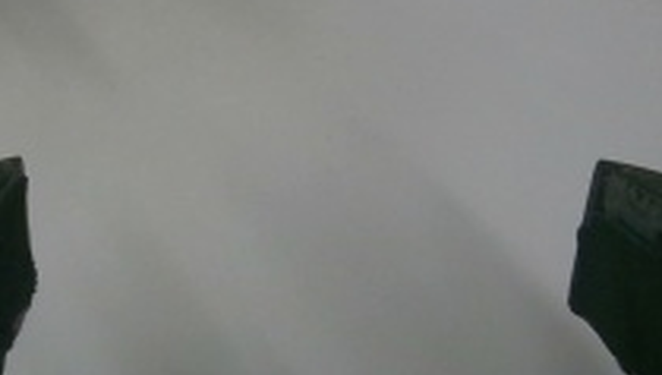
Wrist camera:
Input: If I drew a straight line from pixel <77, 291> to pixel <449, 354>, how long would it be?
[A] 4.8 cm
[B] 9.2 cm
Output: [B] 9.2 cm
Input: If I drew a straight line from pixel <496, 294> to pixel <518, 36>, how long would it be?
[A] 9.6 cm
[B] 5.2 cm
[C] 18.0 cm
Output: [A] 9.6 cm
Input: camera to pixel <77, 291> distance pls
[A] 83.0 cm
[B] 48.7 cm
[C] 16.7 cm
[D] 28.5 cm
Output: [C] 16.7 cm
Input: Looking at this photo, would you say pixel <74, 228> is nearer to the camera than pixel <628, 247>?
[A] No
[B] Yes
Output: [A] No
